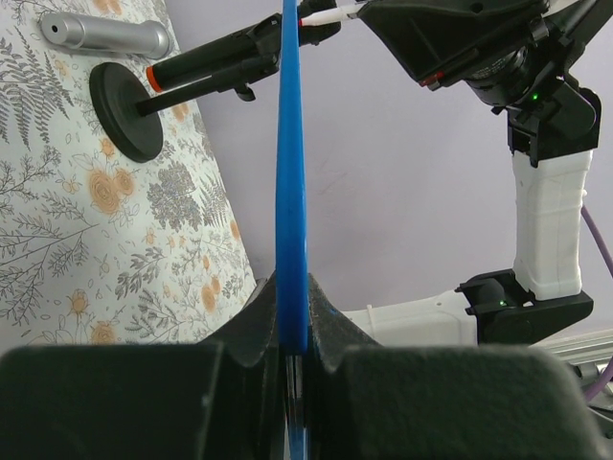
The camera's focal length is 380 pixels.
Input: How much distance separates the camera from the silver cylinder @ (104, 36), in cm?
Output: Approximately 38.7 centimeters.
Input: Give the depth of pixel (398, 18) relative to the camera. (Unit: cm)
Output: Estimated at 26.5 centimeters.
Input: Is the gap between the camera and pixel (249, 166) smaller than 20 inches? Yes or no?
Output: No.
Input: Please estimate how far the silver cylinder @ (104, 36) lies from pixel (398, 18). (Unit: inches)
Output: My estimate is 12.0 inches.
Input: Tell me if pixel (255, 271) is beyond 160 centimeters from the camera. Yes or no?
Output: No.
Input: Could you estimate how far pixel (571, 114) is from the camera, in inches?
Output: Estimated at 13.4 inches.
